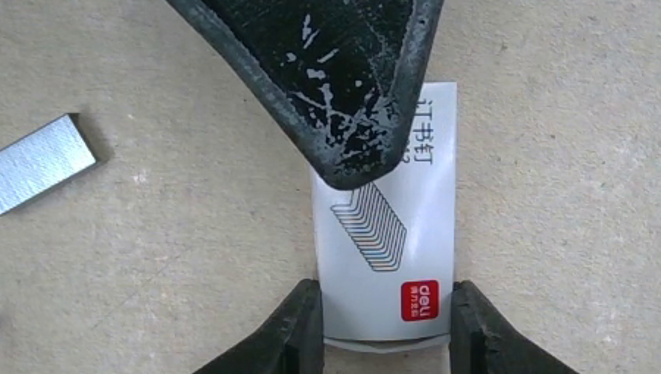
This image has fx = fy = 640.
d(the point at (555, 135), the point at (376, 336)) (centimetres):
6.2
d(the point at (605, 68), the point at (508, 304)) (centimetres):
6.0
d(the point at (626, 283), the point at (204, 279)) (centimetres):
10.2
lens-to-point at (204, 279) distance (centimetres):
15.5
the point at (416, 94) depth value (centimetres):
9.4
the point at (508, 304) observed depth (centimetres):
15.0
measured depth of the point at (626, 283) (centimetres):
14.8
the point at (555, 135) z distance from camera (centimetres):
14.5
